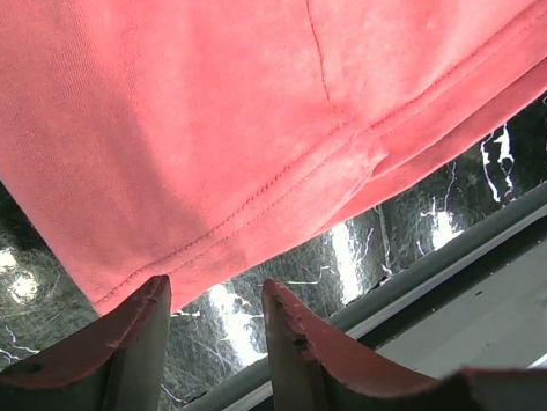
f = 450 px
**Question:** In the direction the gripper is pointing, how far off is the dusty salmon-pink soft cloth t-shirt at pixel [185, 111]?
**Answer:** approx. 0.037 m

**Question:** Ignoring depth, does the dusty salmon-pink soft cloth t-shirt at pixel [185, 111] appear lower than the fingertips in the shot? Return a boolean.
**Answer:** false

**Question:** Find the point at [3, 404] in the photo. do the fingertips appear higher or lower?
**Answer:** higher

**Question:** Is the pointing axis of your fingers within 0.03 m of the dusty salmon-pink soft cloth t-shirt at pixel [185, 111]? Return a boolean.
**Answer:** false

